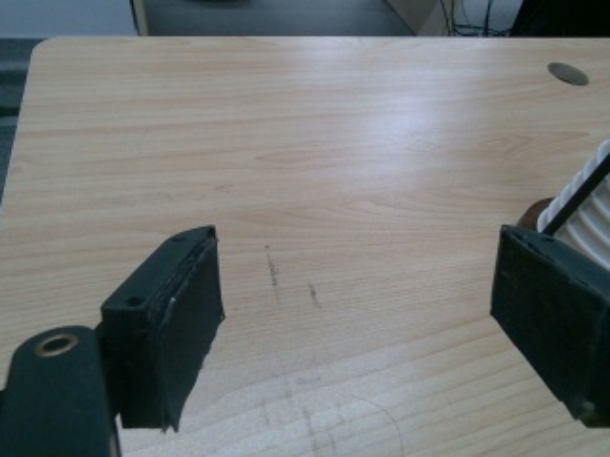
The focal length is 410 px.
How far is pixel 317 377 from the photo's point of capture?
8.12 inches

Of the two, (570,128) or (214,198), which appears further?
(570,128)

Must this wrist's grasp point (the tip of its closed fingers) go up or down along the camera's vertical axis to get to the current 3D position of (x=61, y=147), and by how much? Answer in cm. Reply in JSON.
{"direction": "up", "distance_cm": 6.1}

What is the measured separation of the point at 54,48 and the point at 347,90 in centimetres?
25.5

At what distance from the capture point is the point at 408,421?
0.652 feet

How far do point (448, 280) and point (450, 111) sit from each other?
19.3cm

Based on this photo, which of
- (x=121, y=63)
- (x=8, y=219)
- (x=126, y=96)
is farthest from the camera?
(x=121, y=63)

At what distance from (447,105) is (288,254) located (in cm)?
23.6

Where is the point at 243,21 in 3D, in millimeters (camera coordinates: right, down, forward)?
(-247, -827, 1645)

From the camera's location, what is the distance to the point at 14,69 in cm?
127.2

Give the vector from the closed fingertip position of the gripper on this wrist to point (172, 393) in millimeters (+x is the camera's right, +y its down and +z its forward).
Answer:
(-36, 23, -40)

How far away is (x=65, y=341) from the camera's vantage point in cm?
6.5

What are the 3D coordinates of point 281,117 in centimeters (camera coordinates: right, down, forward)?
(-1.9, -9.0, 33.5)

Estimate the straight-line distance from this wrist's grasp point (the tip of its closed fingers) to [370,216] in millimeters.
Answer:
172

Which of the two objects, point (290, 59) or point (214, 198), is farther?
point (290, 59)

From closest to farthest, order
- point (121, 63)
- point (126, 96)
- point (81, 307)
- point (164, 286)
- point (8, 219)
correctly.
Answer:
point (164, 286)
point (81, 307)
point (8, 219)
point (126, 96)
point (121, 63)

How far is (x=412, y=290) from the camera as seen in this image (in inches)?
9.73

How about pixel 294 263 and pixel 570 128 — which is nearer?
pixel 294 263

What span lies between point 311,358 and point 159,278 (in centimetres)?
15.2

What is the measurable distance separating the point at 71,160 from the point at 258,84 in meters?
0.164

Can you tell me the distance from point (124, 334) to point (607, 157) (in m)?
0.243

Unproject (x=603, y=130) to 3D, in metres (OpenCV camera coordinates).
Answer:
(0.294, -0.097, 0.397)

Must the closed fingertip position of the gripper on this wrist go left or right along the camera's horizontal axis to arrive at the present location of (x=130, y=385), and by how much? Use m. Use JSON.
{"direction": "left", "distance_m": 0.042}

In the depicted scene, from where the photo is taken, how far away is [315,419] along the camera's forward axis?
0.635 feet

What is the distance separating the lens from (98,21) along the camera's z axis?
1291mm

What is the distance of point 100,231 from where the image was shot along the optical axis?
242 millimetres

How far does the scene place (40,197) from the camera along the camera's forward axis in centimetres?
25.2
